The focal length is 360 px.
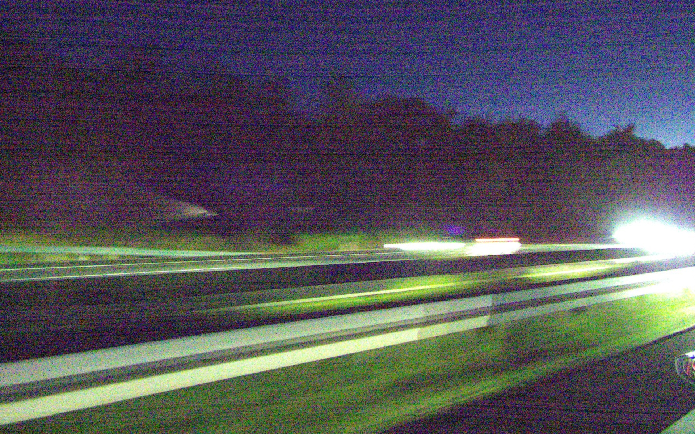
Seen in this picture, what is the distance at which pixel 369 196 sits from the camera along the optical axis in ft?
101

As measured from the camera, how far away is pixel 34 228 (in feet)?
65.0

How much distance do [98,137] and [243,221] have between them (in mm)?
9803

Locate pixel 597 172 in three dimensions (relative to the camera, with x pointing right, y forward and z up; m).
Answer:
(34.96, 50.32, 6.44)

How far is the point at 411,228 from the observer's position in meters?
32.8

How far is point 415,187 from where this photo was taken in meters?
34.5

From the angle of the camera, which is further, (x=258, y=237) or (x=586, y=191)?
(x=586, y=191)

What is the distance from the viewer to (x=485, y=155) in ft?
127

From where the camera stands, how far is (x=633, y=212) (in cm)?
5803

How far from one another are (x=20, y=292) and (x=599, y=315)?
38.0ft

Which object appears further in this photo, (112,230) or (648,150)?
(648,150)

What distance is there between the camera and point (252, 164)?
2637 centimetres

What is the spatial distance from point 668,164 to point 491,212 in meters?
49.5

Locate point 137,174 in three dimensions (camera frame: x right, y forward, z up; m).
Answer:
(-13.73, 22.98, 2.79)

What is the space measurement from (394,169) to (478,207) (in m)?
12.1

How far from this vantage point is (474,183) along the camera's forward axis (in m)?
38.8

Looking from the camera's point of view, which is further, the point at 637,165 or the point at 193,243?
the point at 637,165

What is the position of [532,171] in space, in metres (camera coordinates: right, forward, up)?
(22.71, 44.33, 5.79)

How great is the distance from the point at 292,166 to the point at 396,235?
1086 cm

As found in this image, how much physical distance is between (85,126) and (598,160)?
6564cm

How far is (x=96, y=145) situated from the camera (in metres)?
21.9

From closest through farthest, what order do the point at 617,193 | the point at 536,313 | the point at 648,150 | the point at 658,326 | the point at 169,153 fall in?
1. the point at 536,313
2. the point at 658,326
3. the point at 169,153
4. the point at 617,193
5. the point at 648,150

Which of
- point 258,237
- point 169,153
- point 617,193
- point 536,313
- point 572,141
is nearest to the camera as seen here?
point 536,313
